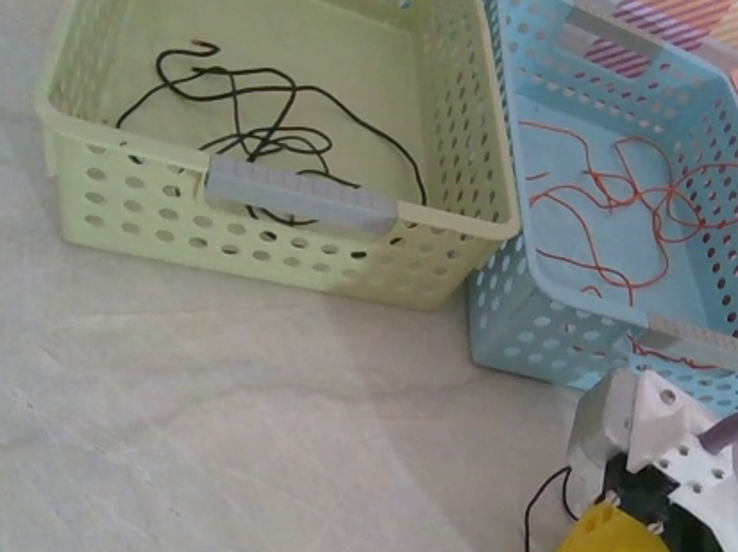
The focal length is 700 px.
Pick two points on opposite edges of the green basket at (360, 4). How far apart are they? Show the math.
Physical span: about 22.3 cm
Edge pixels: (38, 111), (501, 111)
Apparent span = 501 - 38 = 463 px
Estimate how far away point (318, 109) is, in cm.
44.3
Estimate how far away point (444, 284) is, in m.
0.371
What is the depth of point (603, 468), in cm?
24.4
